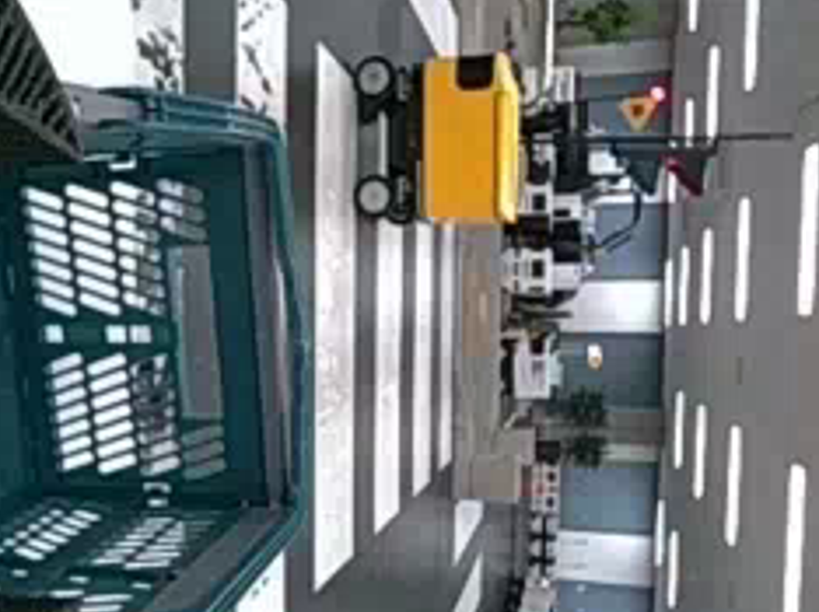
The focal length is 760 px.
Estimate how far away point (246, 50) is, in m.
2.38
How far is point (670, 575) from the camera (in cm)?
1162.0
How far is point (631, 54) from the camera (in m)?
13.15
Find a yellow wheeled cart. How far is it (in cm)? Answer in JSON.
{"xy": [442, 99], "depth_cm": 337.1}
